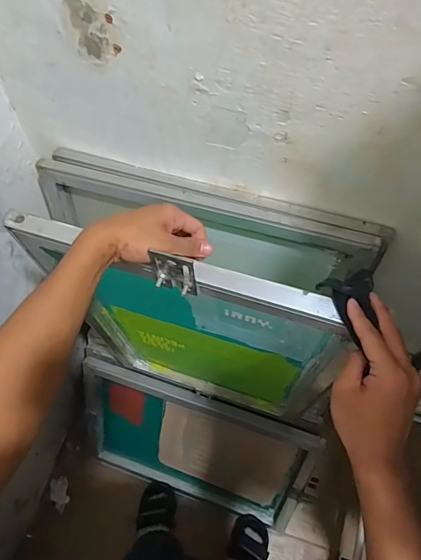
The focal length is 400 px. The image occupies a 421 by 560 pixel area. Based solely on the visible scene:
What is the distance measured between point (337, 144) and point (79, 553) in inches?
56.99

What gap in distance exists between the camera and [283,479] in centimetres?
116.2

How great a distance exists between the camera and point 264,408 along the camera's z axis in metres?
0.995

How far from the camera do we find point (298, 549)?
123.3 centimetres

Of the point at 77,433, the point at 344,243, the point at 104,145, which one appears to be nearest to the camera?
the point at 344,243

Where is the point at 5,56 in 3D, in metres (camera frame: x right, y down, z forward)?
(-0.353, -0.386, 0.686)

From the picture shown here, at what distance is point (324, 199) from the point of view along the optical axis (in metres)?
0.697

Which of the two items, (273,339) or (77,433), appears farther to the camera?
(77,433)

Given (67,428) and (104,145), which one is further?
(67,428)

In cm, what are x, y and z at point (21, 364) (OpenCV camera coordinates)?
(-16.0, 7.2, 33.7)

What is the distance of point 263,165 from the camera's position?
67.8 cm

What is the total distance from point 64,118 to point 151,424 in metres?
0.859

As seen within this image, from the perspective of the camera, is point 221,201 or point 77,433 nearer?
point 221,201

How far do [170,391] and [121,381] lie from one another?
0.466 feet

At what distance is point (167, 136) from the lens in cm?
67.9

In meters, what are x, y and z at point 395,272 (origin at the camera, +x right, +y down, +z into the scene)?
(0.375, -0.016, 0.808)

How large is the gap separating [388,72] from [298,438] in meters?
0.845

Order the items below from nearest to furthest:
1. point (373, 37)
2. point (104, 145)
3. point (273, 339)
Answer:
1. point (373, 37)
2. point (273, 339)
3. point (104, 145)

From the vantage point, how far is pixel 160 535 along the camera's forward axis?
0.831 meters

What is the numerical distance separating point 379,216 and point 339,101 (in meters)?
0.230

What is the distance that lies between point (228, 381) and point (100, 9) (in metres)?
0.794

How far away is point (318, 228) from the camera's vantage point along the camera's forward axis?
69.4 centimetres

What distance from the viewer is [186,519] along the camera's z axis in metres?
1.268
